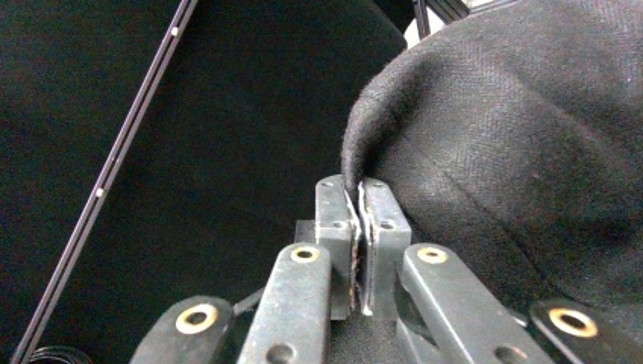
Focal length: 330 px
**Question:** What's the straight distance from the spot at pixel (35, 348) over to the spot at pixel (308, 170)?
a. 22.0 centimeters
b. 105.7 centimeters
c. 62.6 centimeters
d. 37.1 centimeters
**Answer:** b

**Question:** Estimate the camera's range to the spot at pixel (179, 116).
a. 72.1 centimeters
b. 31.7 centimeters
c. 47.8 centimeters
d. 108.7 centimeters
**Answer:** d

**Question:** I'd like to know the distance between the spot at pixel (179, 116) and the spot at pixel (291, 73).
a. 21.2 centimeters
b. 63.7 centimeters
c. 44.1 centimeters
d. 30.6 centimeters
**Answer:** c

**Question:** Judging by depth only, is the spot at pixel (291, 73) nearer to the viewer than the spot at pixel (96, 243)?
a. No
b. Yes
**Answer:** a

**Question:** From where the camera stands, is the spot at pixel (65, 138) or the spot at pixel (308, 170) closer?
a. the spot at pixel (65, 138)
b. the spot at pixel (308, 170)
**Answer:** a

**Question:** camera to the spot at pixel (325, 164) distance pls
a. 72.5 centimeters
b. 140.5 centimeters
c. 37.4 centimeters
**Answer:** b

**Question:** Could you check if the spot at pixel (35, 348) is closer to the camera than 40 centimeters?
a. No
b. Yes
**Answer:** a

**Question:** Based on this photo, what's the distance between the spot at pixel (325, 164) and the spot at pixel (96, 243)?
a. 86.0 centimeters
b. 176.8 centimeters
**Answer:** a

